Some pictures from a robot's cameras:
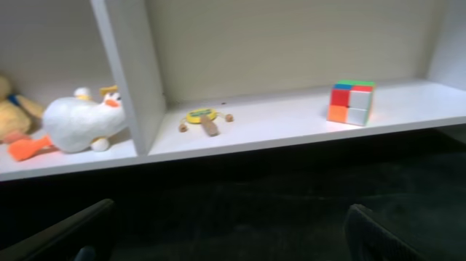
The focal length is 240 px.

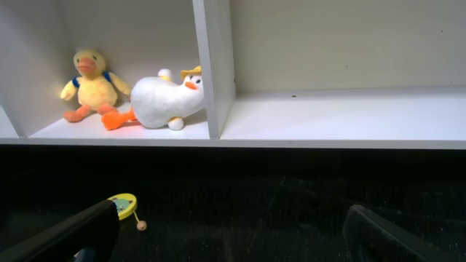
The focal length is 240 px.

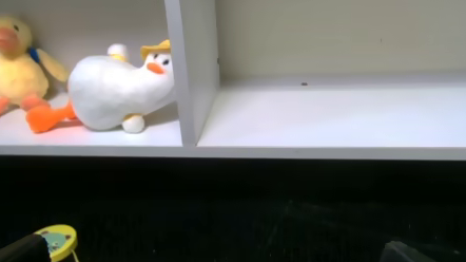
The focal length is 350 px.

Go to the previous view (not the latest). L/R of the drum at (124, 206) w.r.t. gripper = left
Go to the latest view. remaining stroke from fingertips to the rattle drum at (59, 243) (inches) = 7
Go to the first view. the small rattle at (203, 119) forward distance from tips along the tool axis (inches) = 11
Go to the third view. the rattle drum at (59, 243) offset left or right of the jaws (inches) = left: 6
